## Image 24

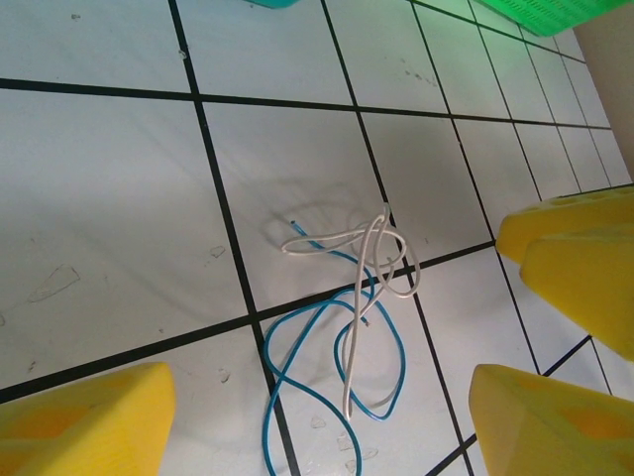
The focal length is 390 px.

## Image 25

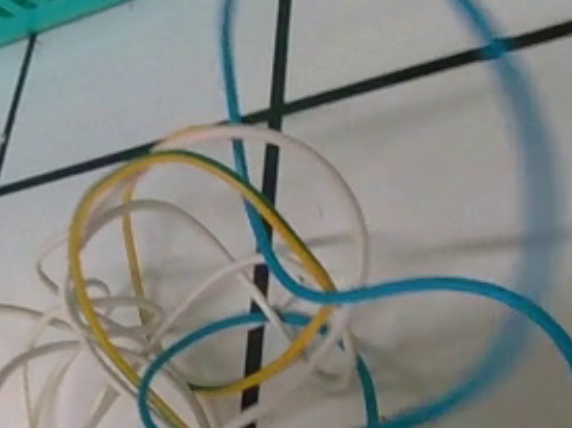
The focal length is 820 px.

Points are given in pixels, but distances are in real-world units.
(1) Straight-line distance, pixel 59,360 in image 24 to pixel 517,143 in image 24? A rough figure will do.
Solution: ~37 cm
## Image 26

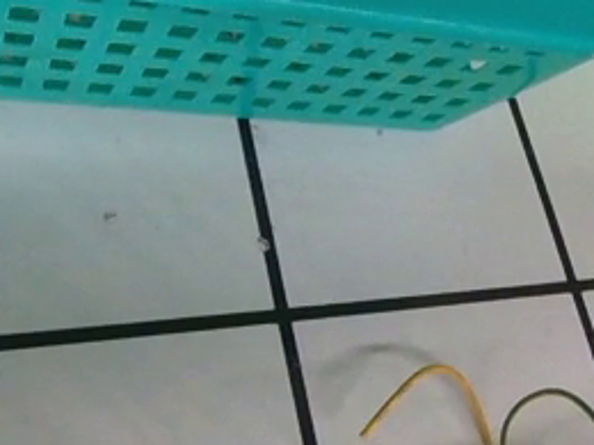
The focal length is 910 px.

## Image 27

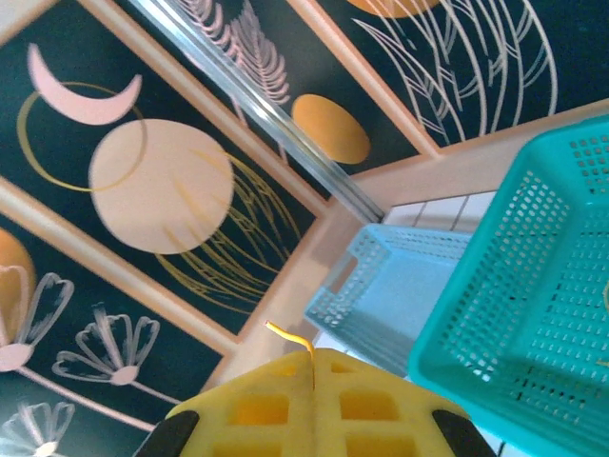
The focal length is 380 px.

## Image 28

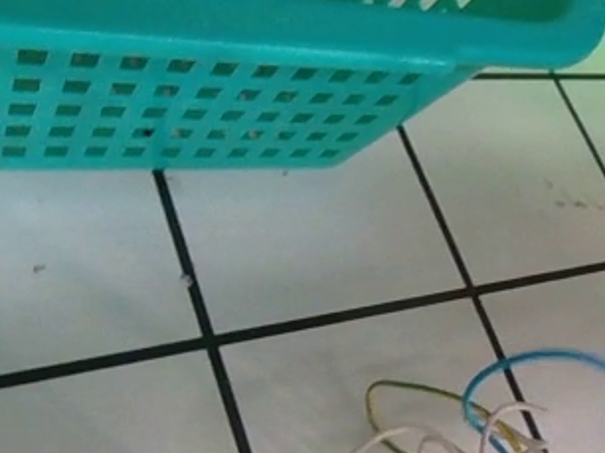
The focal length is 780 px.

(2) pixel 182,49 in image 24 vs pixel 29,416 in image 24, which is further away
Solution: pixel 182,49 in image 24
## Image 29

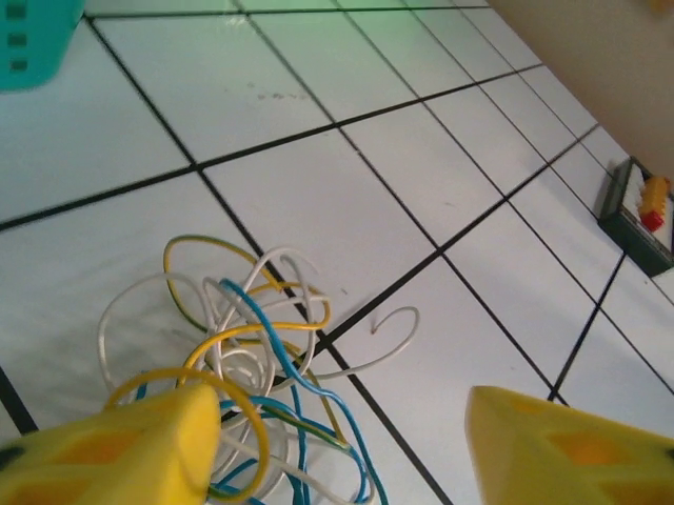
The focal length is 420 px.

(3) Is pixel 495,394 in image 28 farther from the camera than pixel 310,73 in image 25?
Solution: yes
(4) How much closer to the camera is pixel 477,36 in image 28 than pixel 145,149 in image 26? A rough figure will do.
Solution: 7 cm
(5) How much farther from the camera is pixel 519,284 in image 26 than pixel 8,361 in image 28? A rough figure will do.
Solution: 6 cm
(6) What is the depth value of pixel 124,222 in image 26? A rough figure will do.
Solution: ~24 cm
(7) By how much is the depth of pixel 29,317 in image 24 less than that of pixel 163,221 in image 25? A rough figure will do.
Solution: 8 cm
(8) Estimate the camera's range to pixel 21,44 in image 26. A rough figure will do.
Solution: ~20 cm
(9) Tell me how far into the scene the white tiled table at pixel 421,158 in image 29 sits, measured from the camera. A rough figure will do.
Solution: ~28 cm
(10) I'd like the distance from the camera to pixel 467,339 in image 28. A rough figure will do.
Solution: ~27 cm
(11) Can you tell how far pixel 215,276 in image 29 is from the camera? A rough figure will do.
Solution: ~17 cm
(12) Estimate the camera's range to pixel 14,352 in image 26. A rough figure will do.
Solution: ~22 cm
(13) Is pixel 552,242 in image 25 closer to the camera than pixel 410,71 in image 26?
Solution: yes
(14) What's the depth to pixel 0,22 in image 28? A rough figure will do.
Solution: ~14 cm
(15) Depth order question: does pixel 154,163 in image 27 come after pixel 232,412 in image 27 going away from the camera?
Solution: yes
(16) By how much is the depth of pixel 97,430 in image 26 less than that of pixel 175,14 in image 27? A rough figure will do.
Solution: 47 cm
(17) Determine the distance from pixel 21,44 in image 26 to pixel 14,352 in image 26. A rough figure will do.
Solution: ~7 cm
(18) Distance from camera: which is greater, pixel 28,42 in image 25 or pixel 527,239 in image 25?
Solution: pixel 28,42 in image 25
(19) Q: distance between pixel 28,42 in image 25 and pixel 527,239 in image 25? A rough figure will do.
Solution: ~19 cm
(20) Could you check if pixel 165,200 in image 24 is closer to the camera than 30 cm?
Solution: yes
